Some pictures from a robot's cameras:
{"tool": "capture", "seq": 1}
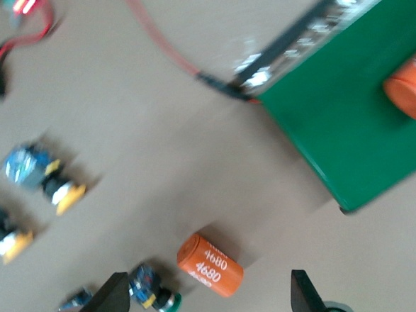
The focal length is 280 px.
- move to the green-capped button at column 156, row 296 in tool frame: 8.6 cm to the left / 11.7 cm down / 18.6 cm forward
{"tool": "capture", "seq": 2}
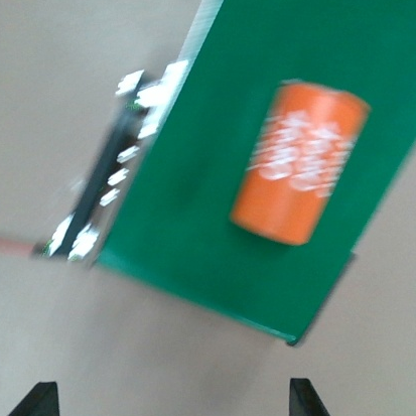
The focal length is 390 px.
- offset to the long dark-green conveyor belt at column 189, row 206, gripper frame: 0.2 cm to the right / 7.6 cm up / 8.2 cm forward
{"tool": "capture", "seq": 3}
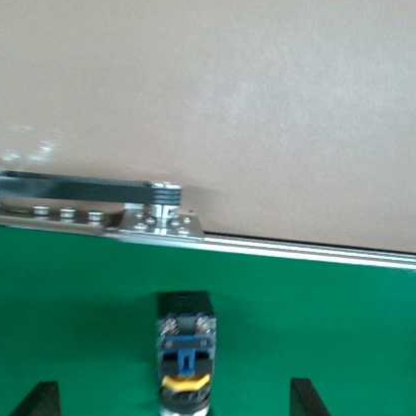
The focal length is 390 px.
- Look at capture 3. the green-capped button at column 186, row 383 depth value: 20.7 cm
